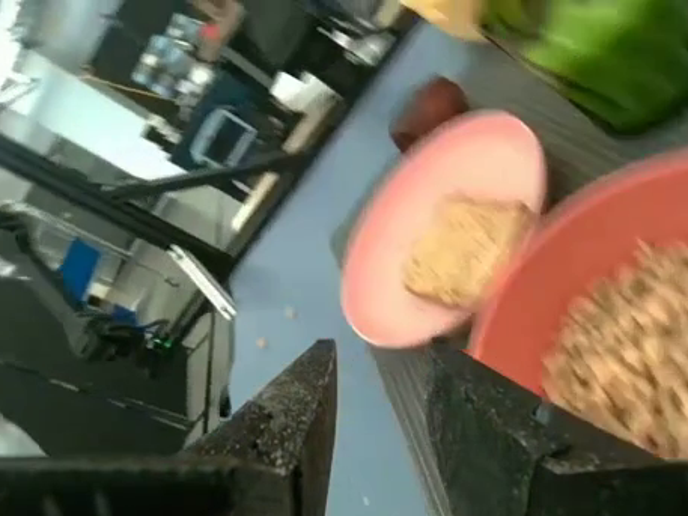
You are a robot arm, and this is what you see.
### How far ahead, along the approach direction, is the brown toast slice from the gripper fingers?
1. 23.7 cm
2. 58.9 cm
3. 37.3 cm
1

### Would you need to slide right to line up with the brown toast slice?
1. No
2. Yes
2

